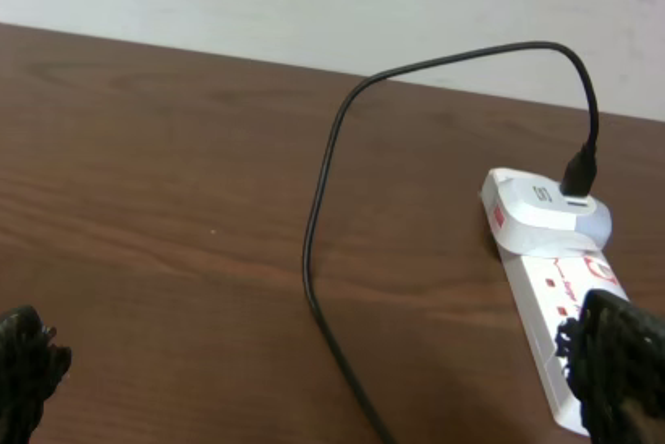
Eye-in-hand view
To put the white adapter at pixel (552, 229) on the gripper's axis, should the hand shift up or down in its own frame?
down
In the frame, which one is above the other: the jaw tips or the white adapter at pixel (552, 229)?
the white adapter at pixel (552, 229)
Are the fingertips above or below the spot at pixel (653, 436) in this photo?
above
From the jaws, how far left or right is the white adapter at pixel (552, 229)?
15.9 cm right
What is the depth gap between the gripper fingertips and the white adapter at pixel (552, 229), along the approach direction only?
approx. 20.9 cm
